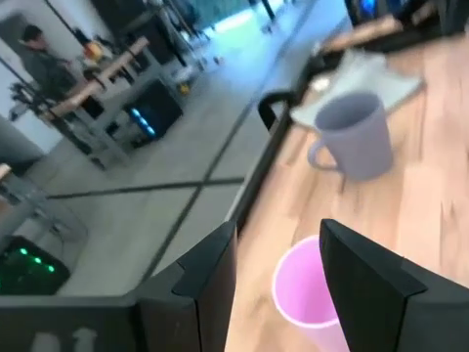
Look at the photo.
Query: hey, quick one: which side does the mug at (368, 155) need to scoot toward to be centred horizontally in the picture?
Result: left
Query: From this view, does the mug appear narrower than 2.7 inches?
Result: no
Query: Keeping the camera still, which direction would the handle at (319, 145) have to move to be centred left-to-right in the image? Answer left or right.
Result: left
